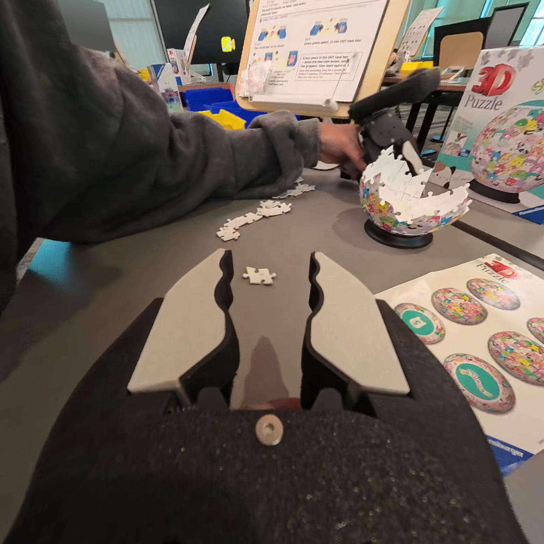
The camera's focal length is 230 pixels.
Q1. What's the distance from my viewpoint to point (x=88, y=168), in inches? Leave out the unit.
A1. 9.9

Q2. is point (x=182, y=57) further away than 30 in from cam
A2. Yes.

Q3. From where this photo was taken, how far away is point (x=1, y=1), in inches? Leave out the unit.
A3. 6.6

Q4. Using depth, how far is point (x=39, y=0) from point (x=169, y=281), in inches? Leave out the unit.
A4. 10.0

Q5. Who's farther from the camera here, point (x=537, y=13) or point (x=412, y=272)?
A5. point (x=537, y=13)

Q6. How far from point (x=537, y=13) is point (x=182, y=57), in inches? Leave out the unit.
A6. 261.5

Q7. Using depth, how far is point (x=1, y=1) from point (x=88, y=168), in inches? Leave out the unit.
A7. 4.7

